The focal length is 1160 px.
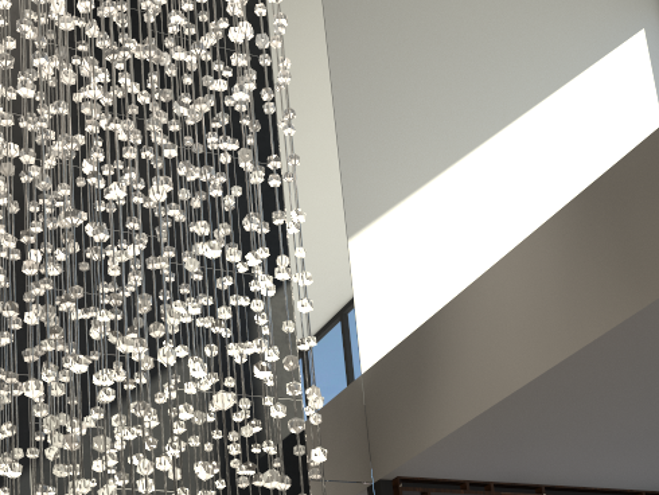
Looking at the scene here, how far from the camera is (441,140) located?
5932 millimetres

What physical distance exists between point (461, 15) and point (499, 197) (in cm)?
105

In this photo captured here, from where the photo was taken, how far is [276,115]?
554 cm

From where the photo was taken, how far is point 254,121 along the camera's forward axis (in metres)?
3.78

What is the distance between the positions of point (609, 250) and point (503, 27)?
10.1ft

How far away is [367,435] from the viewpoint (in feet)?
16.6

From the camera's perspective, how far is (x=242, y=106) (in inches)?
140

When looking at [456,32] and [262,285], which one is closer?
[262,285]

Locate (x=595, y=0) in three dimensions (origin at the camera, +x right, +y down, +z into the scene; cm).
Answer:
(152, -137, 698)

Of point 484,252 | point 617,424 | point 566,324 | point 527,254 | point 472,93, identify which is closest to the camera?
point 566,324

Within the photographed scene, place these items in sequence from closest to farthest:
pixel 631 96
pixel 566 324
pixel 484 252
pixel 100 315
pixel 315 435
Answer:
pixel 100 315 < pixel 566 324 < pixel 315 435 < pixel 484 252 < pixel 631 96

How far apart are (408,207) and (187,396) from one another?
1557mm

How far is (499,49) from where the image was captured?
6.42 metres

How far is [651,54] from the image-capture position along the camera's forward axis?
7.01m

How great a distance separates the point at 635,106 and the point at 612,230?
10.7ft

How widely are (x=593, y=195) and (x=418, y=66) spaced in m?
2.44

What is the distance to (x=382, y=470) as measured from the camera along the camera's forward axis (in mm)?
4783

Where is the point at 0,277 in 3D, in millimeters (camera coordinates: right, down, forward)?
(-839, 86, 3082)

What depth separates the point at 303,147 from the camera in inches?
217

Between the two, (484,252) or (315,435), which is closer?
(315,435)

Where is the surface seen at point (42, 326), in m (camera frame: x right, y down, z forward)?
(-1.09, 0.31, 4.54)

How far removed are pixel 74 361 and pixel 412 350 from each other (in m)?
2.13

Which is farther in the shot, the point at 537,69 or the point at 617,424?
the point at 537,69
